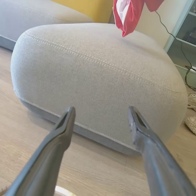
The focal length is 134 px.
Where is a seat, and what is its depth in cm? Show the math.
Pixel: (95, 68)
Edge pixels: (17, 42), (184, 116)
Size in pixels = √((184 - 17)² + (116 - 42)²) = 183 px
Real size ≈ 53.0 cm
Depth = focal length × real size / size in pixels = 134 × 53.0 / 183 = 38.8 cm
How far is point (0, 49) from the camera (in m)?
0.93
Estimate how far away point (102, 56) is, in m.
0.36
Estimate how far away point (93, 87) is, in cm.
37.1
